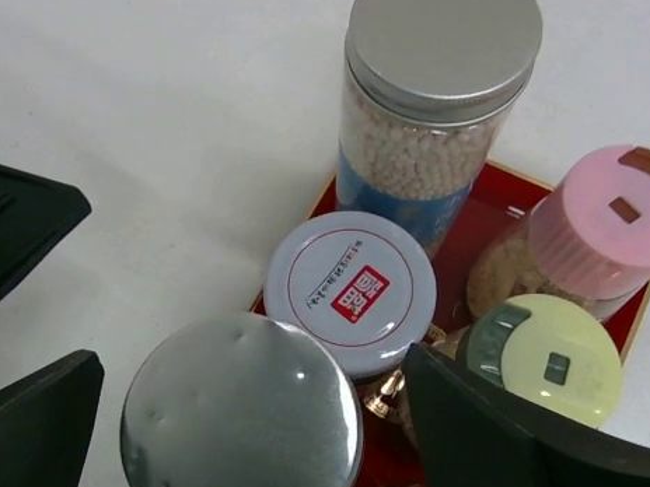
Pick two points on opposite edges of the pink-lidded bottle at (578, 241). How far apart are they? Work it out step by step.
True span ≈ 4.7 cm
Endpoints: (541, 202), (629, 296)
Apparent span = √((629 − 541)² + (296 − 202)²) = 129 px
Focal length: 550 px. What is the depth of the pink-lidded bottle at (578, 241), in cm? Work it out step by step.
Distance = focal length × true span / apparent span = 550 × 4.7 / 129 = 20.0 cm
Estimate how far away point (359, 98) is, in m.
0.179
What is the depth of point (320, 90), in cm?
34.5
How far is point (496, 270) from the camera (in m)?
0.249
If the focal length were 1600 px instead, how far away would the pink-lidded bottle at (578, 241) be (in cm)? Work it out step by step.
Distance = focal length × true span / apparent span = 1600 × 4.7 / 129 = 58.3 cm
